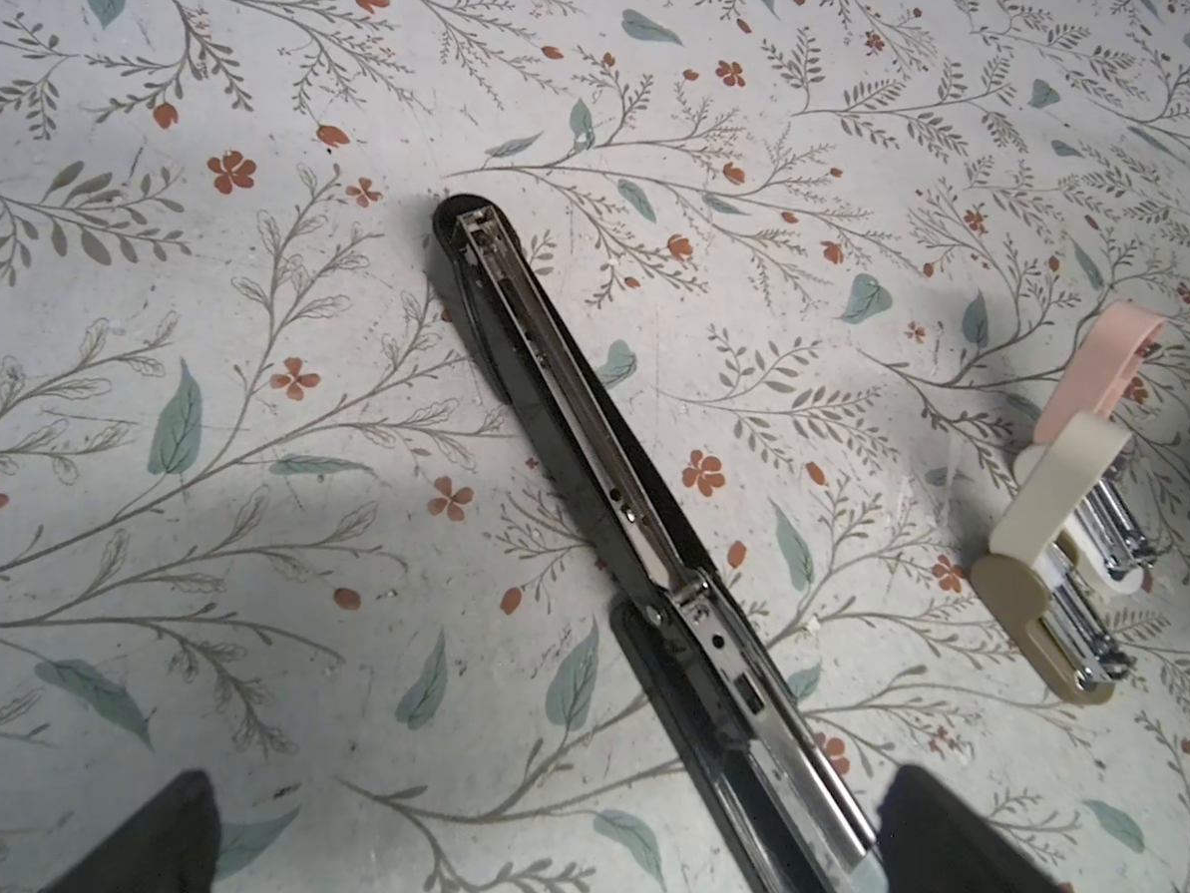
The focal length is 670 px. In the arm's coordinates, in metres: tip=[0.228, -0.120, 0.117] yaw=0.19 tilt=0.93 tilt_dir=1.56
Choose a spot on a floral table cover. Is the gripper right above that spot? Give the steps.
Floral table cover: pixel (72, 490)
Spot straight below the gripper: (446, 785)
Offset right in the image ≈ -0.111 m
Offset up in the image ≈ 0.071 m
Image right, in the arm's axes = (cos(yaw), sin(yaw)) = (cos(0.19), sin(0.19)) = (0.982, 0.189)
Image up, in the arm's axes = (-sin(yaw), cos(yaw)) = (-0.189, 0.982)
Move = offset right × image right + offset up × image up = -0.111 × (0.982, 0.189) + 0.071 × (-0.189, 0.982) = (-0.122, 0.049) m
Target = tip + move = (0.228, -0.120) + (-0.122, 0.049) = (0.106, -0.071) m
Distance to move = √((-0.122)² + 0.049²) = 0.131 m
Lined up (within 0.02 m)? 0.131 ≥ 0.02, so no
